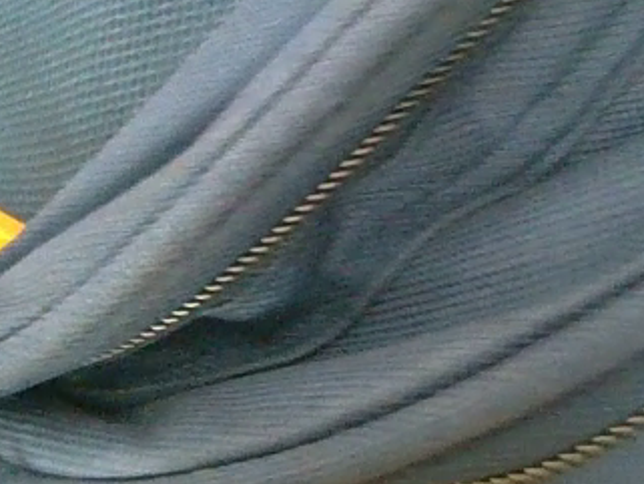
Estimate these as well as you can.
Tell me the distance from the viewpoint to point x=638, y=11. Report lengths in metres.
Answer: roughly 0.077 metres
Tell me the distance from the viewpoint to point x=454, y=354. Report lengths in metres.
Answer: roughly 0.076 metres
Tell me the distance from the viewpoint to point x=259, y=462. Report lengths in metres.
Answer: roughly 0.077 metres
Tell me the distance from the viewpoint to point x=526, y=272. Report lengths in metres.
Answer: roughly 0.079 metres
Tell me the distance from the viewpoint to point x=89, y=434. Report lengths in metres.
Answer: roughly 0.087 metres
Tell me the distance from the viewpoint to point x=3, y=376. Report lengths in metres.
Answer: roughly 0.087 metres
